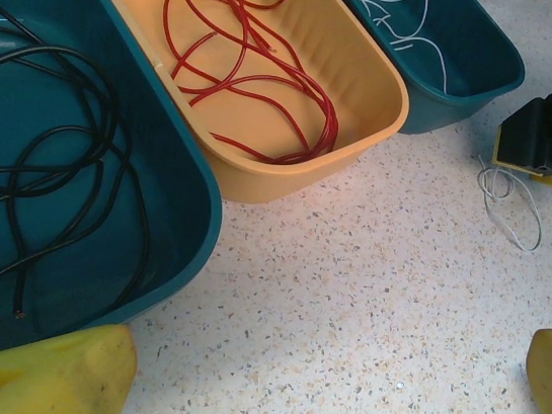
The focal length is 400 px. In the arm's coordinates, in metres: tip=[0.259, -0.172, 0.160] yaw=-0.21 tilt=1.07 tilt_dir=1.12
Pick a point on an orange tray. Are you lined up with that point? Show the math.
Orange tray: pixel (305, 170)
Where the gripper would land if lowered straight down: (220, 399)
Error right in the image ≈ 0.019 m
Error up in the image ≈ 0.111 m
Image right, in the arm's axes = (cos(yaw), sin(yaw)) = (cos(-0.21), sin(-0.21)) = (0.978, -0.208)
Image up, in the arm's axes = (-sin(yaw), cos(yaw)) = (0.208, 0.978)
Move = error right * image right + error up * image up = 0.019 * (0.978, -0.208) + 0.111 * (0.208, 0.978) = (0.042, 0.105) m
New position = tip + move = (0.259, -0.172) + (0.042, 0.105) = (0.301, -0.067) m
Distance to move = sqrt(0.042^2 + 0.105^2) = 0.113 m
Lined up (within 0.02 m)? 0.113 >= 0.02, so no
